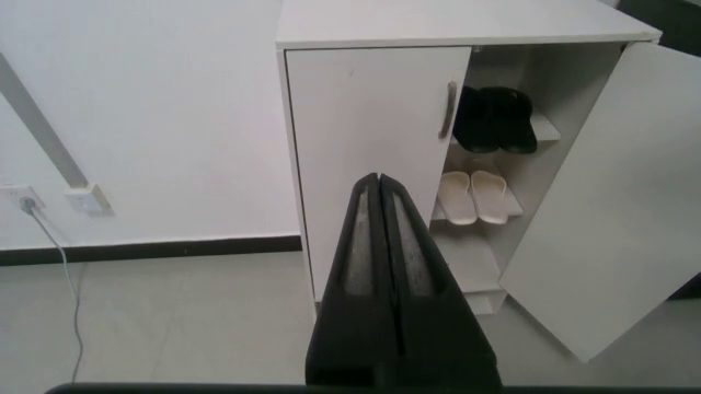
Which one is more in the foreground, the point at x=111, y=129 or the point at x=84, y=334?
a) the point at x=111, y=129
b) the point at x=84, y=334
a
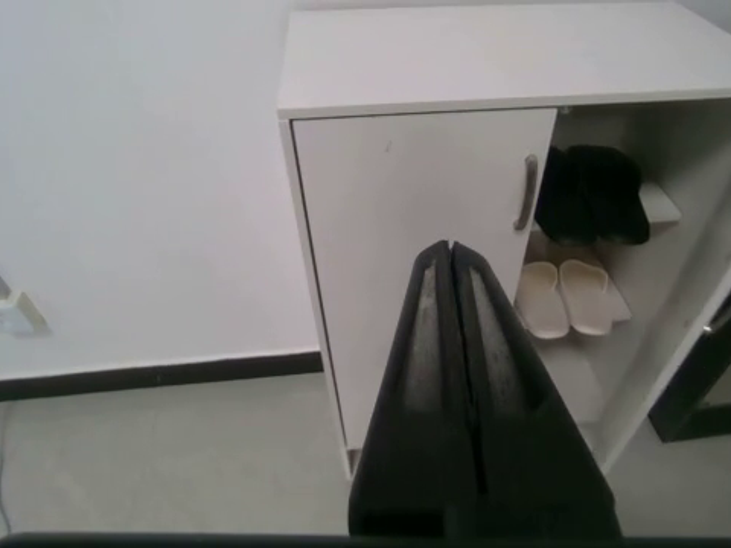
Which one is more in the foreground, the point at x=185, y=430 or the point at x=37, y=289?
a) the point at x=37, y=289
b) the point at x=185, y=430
a
